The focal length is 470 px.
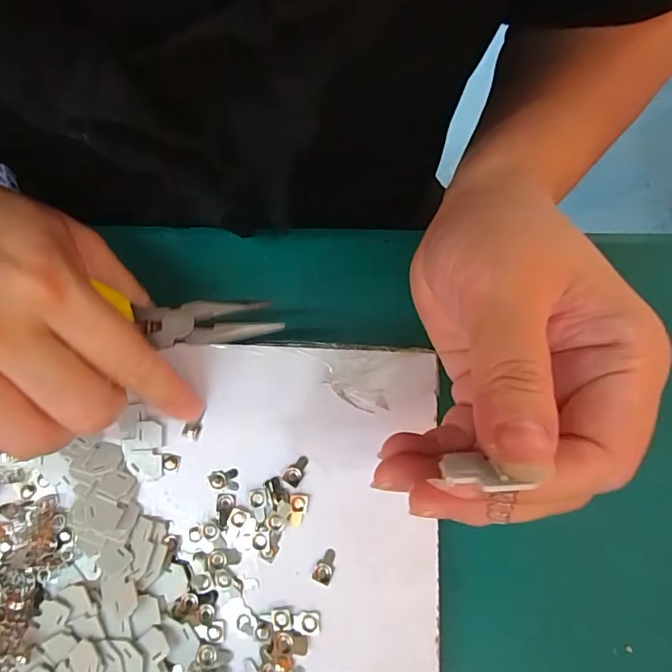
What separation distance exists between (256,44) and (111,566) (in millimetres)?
209

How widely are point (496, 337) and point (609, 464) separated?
0.137 feet

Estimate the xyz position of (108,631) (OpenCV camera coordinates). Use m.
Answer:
(-0.093, 0.122, 0.178)

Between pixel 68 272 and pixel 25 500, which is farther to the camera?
pixel 25 500

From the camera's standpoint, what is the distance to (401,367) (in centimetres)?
21.9

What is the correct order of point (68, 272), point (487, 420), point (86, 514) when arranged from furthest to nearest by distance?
point (86, 514), point (68, 272), point (487, 420)

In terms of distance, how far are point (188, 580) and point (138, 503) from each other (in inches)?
1.55

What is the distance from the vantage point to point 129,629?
17.9 cm

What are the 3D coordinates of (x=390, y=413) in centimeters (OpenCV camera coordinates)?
(2.4, 3.6, 21.4)

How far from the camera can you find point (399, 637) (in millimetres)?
190

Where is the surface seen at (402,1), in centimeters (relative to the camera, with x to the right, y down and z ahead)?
(2.2, -11.5, 17.1)

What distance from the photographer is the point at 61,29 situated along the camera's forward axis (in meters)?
0.146

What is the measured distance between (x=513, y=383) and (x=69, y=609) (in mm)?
190

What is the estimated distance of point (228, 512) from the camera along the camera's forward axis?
19.7 cm

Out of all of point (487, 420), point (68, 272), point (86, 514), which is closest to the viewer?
point (487, 420)

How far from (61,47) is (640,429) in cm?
20.7

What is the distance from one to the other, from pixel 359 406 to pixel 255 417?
48 mm

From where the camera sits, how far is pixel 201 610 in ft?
0.609

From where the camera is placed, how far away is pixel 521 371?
0.430 ft

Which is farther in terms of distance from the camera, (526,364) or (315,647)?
(315,647)

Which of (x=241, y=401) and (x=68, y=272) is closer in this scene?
(x=68, y=272)

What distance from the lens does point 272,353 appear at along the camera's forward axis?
21.9 cm

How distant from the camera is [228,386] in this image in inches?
8.43
